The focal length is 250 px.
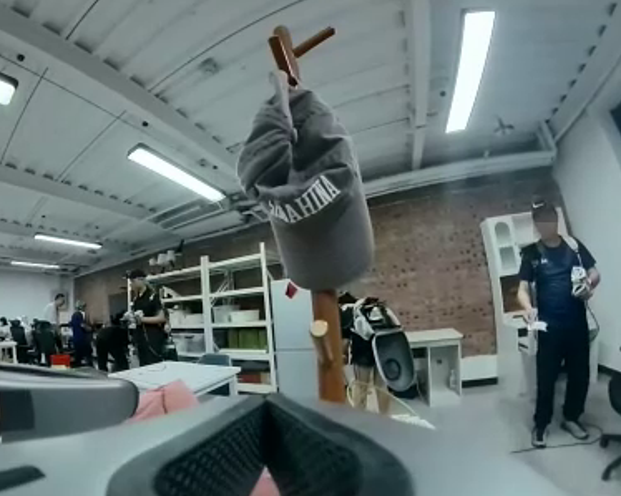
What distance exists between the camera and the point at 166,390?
0.922 meters

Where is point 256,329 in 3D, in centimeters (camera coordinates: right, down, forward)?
(-65.4, 100.7, 293.3)

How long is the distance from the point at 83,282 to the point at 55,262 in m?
0.830

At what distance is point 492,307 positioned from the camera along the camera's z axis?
2.621 meters

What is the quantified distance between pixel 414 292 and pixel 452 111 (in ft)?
6.367

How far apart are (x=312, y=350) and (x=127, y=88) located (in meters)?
2.882

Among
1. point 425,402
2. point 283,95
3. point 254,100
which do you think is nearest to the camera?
point 283,95

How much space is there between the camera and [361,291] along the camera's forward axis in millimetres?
3097

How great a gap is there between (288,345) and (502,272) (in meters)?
2.485

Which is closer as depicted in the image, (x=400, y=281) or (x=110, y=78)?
(x=110, y=78)

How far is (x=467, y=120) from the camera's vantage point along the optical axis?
1.866m

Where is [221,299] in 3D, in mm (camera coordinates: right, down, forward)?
(-1231, 713, 3284)

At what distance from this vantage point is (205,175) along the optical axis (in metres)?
2.774

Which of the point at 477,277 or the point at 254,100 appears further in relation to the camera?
the point at 477,277

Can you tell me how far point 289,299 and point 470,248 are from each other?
7.306ft

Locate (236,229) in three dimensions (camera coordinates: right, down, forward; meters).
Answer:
(-1.155, -0.302, 3.838)

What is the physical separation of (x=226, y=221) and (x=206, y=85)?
7.337 ft

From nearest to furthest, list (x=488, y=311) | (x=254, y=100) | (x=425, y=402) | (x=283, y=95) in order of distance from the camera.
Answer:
(x=283, y=95) → (x=254, y=100) → (x=425, y=402) → (x=488, y=311)

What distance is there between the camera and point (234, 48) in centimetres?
139.8

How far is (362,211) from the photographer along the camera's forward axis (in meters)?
0.288

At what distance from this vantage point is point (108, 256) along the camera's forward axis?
404.7cm

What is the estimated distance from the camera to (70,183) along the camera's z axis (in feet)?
7.116
